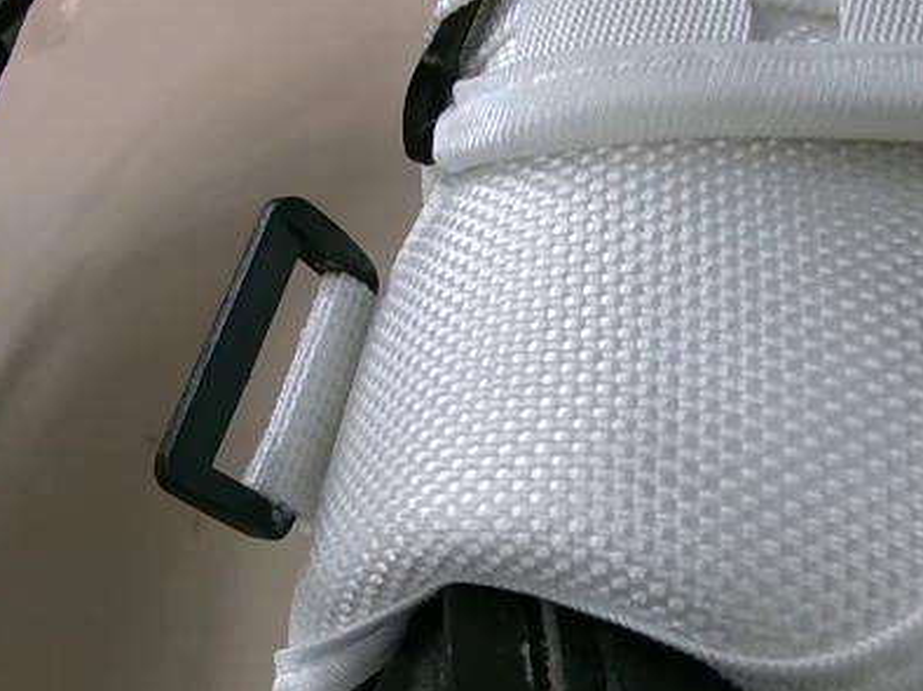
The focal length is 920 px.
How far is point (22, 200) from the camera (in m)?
0.232
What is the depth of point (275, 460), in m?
0.078
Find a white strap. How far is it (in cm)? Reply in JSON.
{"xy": [289, 462], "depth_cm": 8.0}
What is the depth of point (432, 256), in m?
0.081
